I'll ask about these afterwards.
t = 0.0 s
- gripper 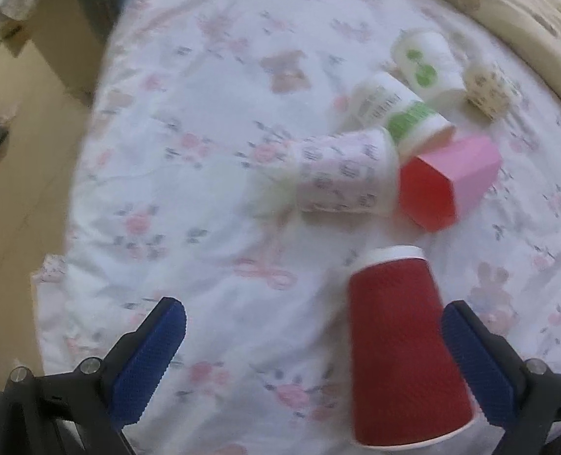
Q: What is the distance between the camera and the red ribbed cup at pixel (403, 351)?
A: 15.5 centimeters
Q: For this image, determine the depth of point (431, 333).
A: 15.7 centimeters
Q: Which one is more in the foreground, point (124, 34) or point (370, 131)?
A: point (370, 131)
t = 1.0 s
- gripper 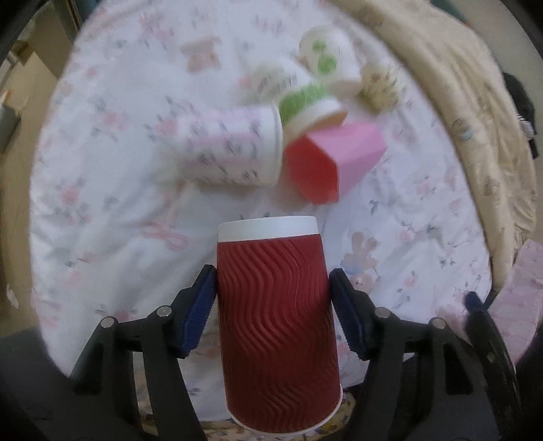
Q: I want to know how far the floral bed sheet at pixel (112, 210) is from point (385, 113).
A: 36.2 centimeters
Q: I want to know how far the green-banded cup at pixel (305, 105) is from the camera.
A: 14.8 centimeters
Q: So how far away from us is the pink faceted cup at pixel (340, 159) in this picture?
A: 14.7 centimeters
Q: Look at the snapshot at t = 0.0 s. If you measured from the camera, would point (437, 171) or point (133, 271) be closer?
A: point (437, 171)
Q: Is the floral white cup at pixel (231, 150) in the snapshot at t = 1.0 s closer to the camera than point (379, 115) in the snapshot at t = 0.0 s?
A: yes
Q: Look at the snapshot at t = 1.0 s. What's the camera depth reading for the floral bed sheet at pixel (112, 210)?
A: 15.1 centimeters
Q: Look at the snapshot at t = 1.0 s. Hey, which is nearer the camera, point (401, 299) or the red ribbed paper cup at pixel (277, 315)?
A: the red ribbed paper cup at pixel (277, 315)
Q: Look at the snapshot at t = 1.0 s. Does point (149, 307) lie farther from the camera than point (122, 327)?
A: yes
